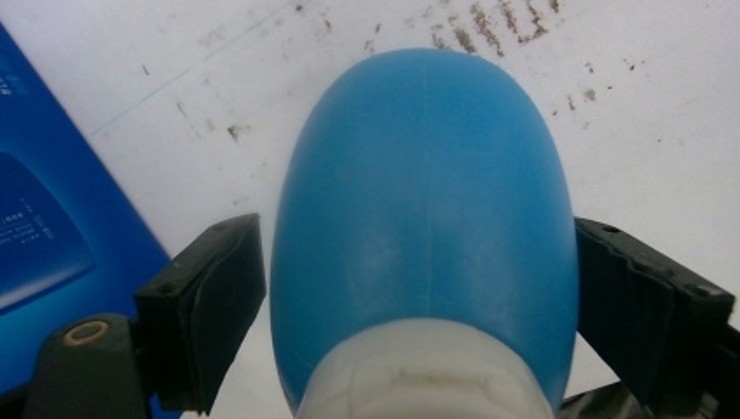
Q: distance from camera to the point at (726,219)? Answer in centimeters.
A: approx. 21.1cm
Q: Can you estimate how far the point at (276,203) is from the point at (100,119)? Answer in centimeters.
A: approx. 11.4cm
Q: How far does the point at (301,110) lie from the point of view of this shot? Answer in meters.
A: approx. 0.211m
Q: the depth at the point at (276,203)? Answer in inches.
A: approx. 9.0in
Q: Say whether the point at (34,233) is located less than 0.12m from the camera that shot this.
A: no
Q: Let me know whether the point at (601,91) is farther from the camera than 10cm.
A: yes
